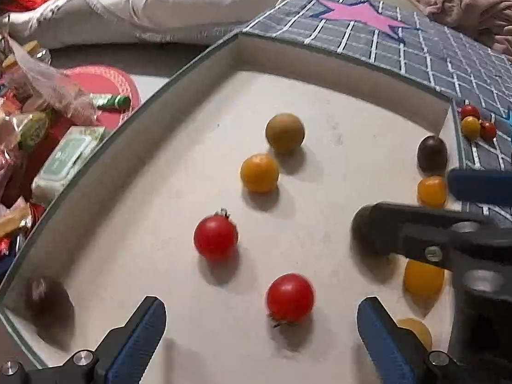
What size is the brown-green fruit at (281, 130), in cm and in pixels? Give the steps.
True size ~ 2.5 cm
Edge pixels: (270, 119), (298, 147)
Apparent size = sqrt((298 - 270)**2 + (147 - 119)**2) = 40 px
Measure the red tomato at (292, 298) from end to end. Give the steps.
True size ~ 2.2 cm
Edge pixels: (265, 304), (314, 294)
Apparent size = sqrt((314 - 265)**2 + (304 - 294)**2) = 50 px
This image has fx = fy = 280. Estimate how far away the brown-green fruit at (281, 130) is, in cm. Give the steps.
Depth = focal length * true size / apparent size = 280 * 2.5 / 40 = 17.5 cm
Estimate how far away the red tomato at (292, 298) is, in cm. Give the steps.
Depth = focal length * true size / apparent size = 280 * 2.2 / 50 = 12.3 cm
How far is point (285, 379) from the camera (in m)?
0.12
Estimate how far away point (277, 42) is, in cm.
22.3
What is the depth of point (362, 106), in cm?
21.7
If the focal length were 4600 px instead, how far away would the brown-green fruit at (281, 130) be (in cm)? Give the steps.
Depth = focal length * true size / apparent size = 4600 * 2.5 / 40 = 287.5 cm
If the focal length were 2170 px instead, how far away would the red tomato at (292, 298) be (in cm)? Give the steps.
Depth = focal length * true size / apparent size = 2170 * 2.2 / 50 = 95.5 cm
